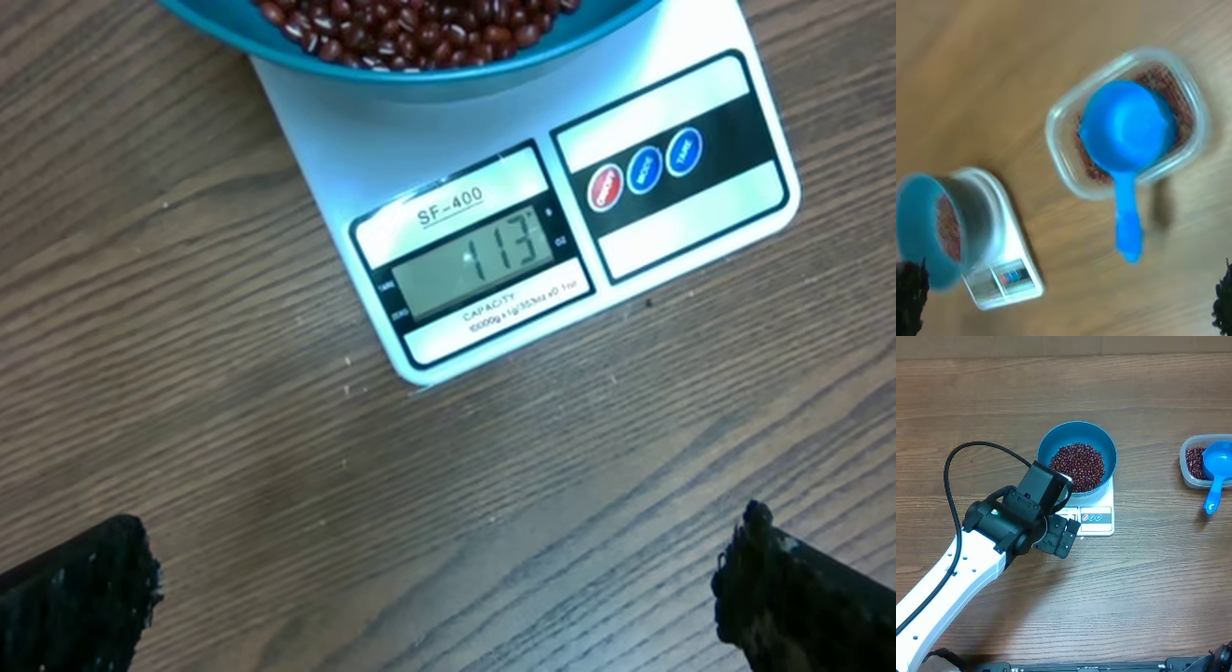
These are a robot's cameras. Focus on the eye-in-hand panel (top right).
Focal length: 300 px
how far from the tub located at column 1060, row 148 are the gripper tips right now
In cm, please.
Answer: about 25.1 cm
